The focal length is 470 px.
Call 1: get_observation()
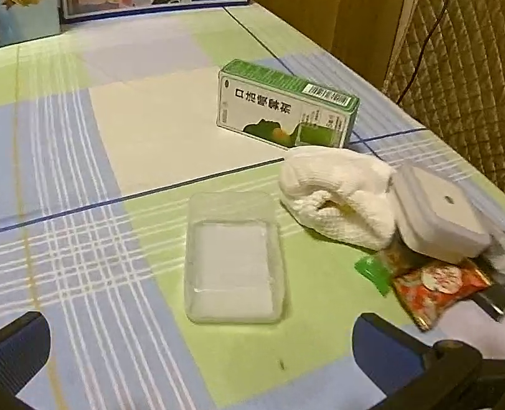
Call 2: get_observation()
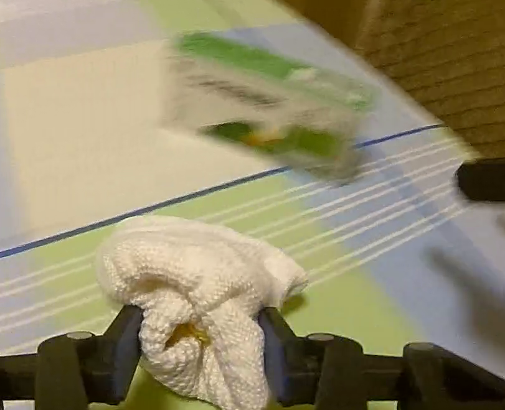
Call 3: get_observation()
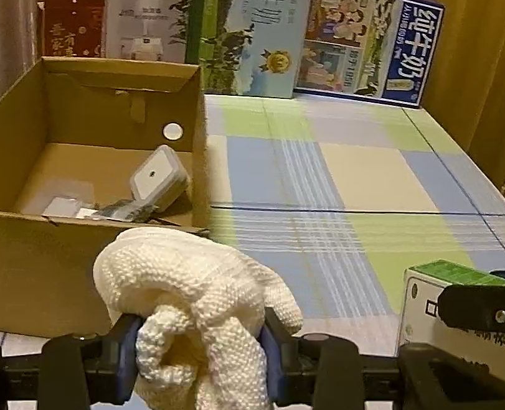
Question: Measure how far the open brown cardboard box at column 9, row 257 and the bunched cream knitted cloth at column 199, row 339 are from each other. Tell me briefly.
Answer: Just about 23.3 centimeters.

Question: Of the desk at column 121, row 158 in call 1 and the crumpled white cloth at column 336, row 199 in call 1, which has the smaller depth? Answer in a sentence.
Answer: It looks like the crumpled white cloth is nearer.

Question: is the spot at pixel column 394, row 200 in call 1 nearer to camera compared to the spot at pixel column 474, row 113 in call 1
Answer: Yes

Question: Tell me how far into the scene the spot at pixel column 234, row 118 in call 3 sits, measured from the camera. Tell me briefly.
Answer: Around 75.5 centimeters.

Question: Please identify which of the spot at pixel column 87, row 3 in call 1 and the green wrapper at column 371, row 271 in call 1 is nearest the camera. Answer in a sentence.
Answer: That's the green wrapper at column 371, row 271 in call 1.

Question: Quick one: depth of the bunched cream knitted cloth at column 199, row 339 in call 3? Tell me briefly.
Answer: Looks like 12.7 centimeters.

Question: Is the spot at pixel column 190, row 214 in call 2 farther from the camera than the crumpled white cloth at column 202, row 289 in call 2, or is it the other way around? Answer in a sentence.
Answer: That's the spot at pixel column 190, row 214 in call 2.

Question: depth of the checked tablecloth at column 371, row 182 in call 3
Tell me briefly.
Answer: 65.9 centimeters, roughly.

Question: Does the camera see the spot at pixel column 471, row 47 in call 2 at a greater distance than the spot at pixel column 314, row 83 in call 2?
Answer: Yes

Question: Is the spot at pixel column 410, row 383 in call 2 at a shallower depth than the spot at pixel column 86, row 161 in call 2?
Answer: Yes

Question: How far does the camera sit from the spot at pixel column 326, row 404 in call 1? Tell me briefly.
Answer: Approximately 23.2 centimeters.

